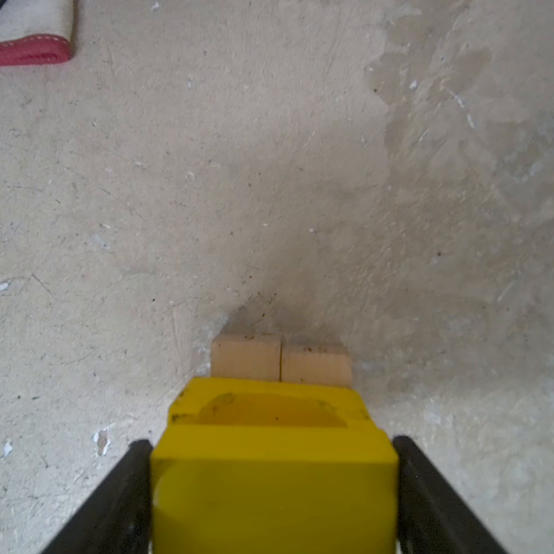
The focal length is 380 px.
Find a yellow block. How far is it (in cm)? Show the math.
Pixel: (275, 460)
Edges: (151, 475), (396, 483)
Size in pixels = sqrt((396 - 151)**2 + (483 - 475)**2) = 245 px
Physical size ~ 5.3 cm
Depth = focal length * physical size / size in pixels = 380 * 5.3 / 245 = 8.2 cm
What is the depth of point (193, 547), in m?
0.081
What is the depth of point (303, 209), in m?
0.148
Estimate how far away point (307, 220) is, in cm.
14.8
